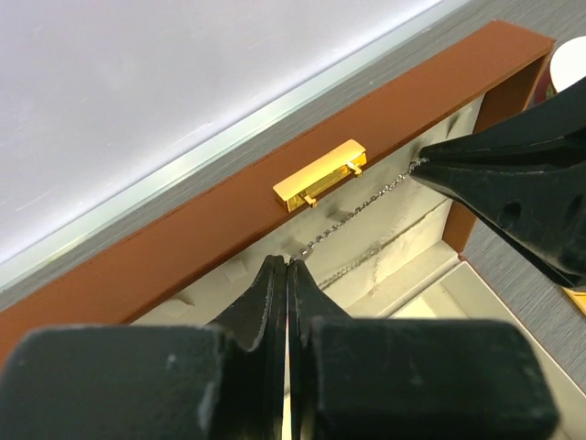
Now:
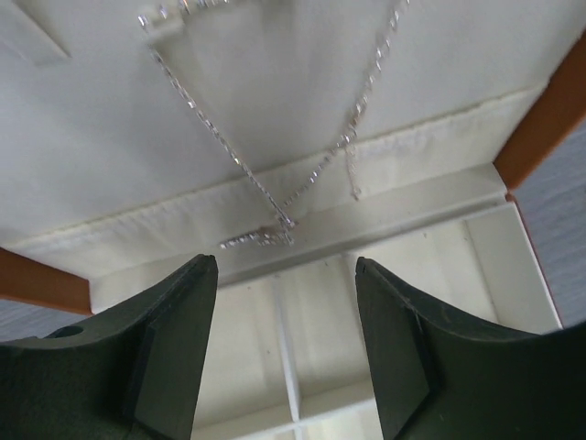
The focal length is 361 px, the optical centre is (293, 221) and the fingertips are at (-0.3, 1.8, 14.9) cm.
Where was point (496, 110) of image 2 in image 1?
[434, 215]
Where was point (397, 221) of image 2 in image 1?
[400, 296]
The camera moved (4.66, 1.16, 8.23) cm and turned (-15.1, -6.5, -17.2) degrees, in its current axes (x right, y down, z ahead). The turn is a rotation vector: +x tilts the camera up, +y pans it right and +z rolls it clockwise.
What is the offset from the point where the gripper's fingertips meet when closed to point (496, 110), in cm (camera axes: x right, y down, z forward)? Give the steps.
In image 1: (434, 215)
Lens distortion: small
Corrected for the turn = (434, 215) rotated by (15.1, 6.5, 17.2) degrees = (497, 168)
Shift in y = 168 - 110 = 58 px
Pixels from centre = 168 - 221 = -53 px
Depth = (focal length * move down - pixels from centre * move ahead) / shift = (361 * 1.16 - (-53) * 8.23) / 58 = (418.76 - (-436.19)) / 58 = 854.95 / 58 = 14.7 cm
Right of the camera ≈ 8.4 cm
Down from the camera ≈ -4.6 cm
Offset = (right, down, depth) - fingertips = (8.4, -4.6, 14.7) - (-0.3, 1.8, 14.9) = (8.7, -6.4, -0.2) cm
If I closed now, would that point be between the fingertips? no
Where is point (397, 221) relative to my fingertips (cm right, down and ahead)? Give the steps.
In image 1: (400, 296)
Lens distortion: small
Corrected for the turn = (400, 296) rotated by (15.1, 6.5, 17.2) degrees = (428, 237)
Shift in x = 428 - 397 = 31 px
Pixels from centre = 428 - 293 = 135 px
Depth = (focal length * move right - pixels from centre * move ahead) / shift = (361 * 4.66 - 135 * 8.23) / 31 = (1682.26 - 1111.05) / 31 = 571.21 / 31 = 18.4 cm
Right of the camera = (x - centre x) * depth / focal length = (397 - 293) * 18.4 / 361 = 5.3 cm
Down from the camera = (y - centre y) * depth / focal length = (221 - 221) * 18.4 / 361 = 0.0 cm
Offset = (right, down, depth) - fingertips = (5.3, 0.0, 18.4) - (-0.3, 1.8, 14.9) = (5.6, -1.8, 3.5) cm
If I closed now, would that point be between the fingertips? no
